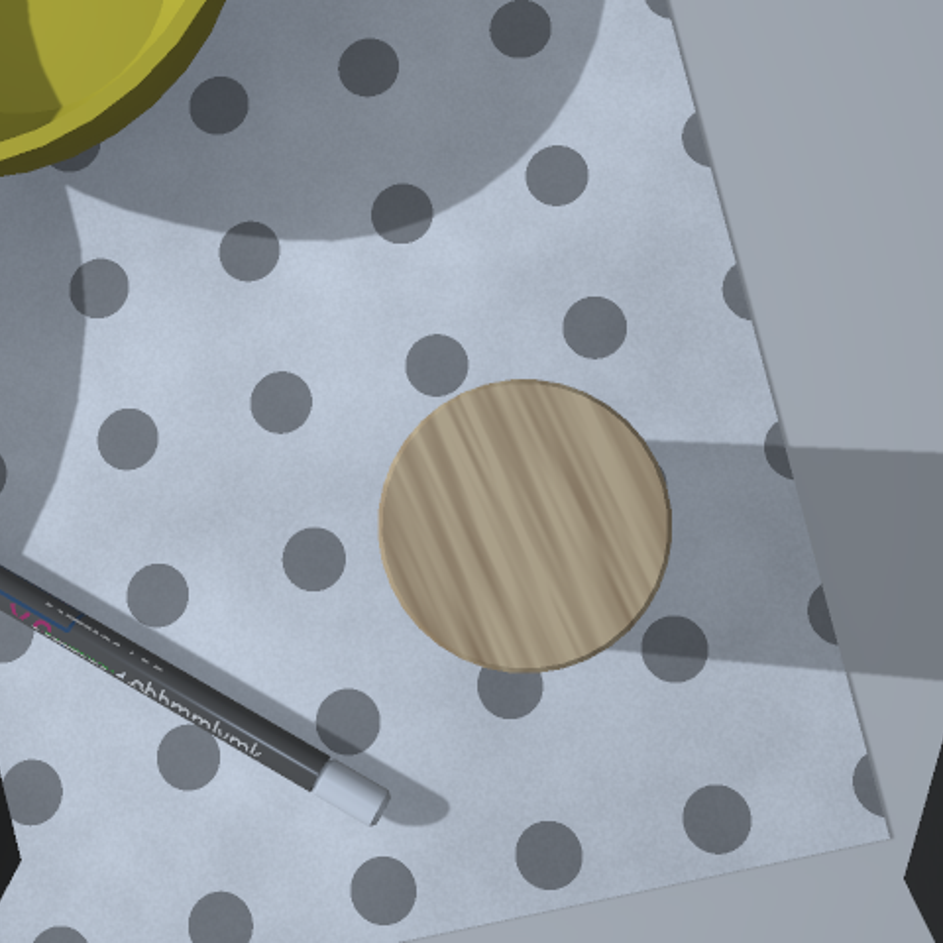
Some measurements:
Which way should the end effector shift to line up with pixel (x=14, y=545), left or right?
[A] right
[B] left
B
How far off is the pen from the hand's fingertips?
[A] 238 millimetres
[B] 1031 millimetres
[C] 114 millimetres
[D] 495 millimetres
C
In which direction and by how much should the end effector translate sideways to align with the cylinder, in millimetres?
Right: 8 millimetres
